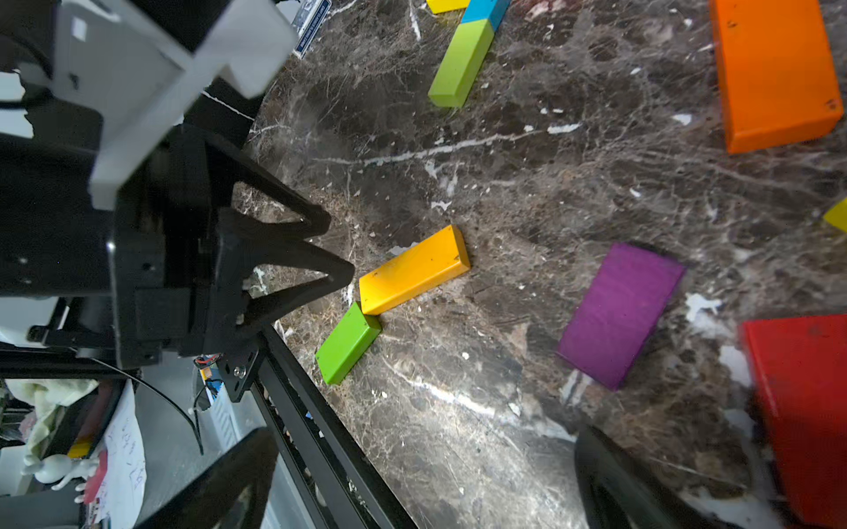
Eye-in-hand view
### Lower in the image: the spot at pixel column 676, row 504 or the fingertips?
In the image, the spot at pixel column 676, row 504 appears lower than the fingertips.

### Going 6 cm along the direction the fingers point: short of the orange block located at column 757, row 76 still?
yes

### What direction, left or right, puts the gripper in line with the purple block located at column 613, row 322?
Confirmed: right.

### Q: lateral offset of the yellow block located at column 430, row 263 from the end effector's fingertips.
That's 0.6 cm right.

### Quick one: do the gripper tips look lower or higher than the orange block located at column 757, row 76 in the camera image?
The gripper tips are lower in the camera image.

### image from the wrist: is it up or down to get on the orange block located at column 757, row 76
Move up in the image.

